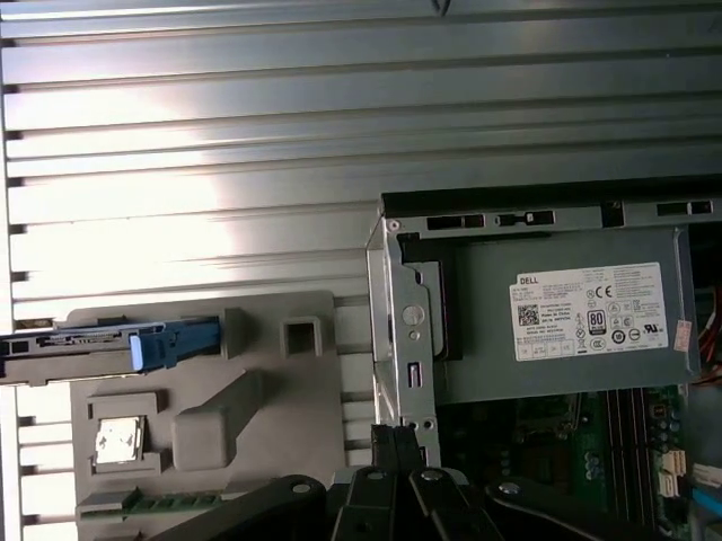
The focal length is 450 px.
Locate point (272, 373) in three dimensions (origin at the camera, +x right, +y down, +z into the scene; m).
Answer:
(-0.072, 0.079, 0.363)

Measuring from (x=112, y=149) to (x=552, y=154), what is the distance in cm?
37.5

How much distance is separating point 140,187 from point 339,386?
235 millimetres

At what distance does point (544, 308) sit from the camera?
21.8 centimetres

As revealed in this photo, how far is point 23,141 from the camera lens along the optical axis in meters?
0.371

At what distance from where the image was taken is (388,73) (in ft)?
1.253

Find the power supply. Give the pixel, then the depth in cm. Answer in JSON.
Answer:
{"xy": [564, 327], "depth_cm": 21.8}

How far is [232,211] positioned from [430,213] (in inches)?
8.60

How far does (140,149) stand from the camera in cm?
37.4

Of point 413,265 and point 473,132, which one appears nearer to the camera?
point 413,265

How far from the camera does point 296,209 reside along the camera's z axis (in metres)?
0.375

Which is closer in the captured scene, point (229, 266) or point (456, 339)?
point (456, 339)

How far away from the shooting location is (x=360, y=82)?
381 mm

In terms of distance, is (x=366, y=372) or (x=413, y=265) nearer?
(x=413, y=265)

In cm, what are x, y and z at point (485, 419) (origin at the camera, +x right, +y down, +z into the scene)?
(9.7, 11.2, 34.8)

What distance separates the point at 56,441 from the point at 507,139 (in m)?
0.454

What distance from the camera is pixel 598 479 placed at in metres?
0.354

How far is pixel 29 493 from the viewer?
36.0cm
